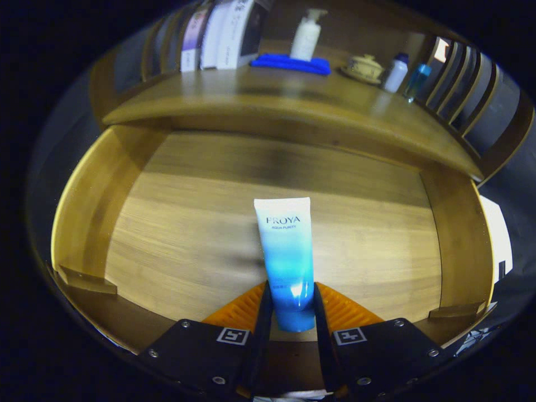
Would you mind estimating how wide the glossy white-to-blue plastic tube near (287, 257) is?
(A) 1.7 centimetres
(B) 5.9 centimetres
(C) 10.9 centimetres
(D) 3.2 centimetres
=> (D) 3.2 centimetres
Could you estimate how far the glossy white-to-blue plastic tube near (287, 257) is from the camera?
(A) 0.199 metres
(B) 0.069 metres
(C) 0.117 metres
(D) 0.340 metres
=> (C) 0.117 metres
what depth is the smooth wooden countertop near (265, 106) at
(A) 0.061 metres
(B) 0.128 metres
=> (B) 0.128 metres
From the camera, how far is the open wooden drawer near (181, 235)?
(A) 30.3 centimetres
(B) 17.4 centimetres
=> (B) 17.4 centimetres
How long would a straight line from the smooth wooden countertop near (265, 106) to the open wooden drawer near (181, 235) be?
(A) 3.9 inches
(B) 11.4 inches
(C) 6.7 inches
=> (C) 6.7 inches
